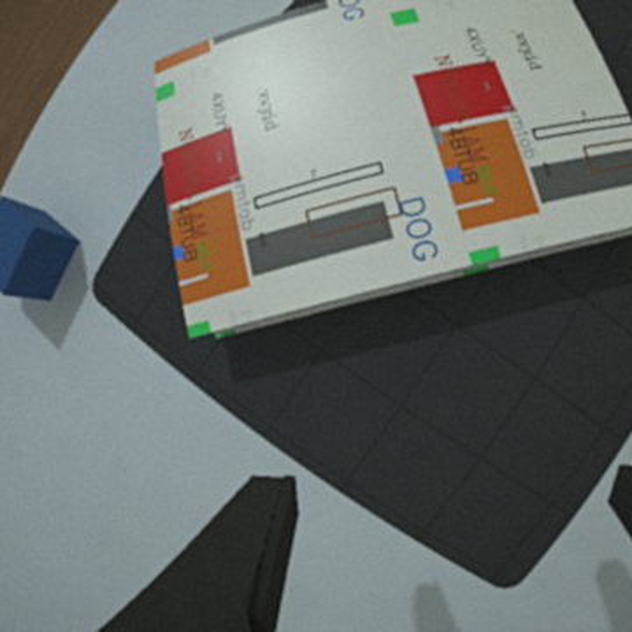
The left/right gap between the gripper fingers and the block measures 16 centimetres left.
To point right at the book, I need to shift 1 centimetre left and 7 centimetres up.
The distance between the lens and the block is 15 centimetres.
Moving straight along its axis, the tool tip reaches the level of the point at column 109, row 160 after 13 centimetres.
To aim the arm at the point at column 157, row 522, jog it 11 centimetres left and 8 centimetres down.
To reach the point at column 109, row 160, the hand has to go left.
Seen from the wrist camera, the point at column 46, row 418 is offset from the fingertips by 17 centimetres left.
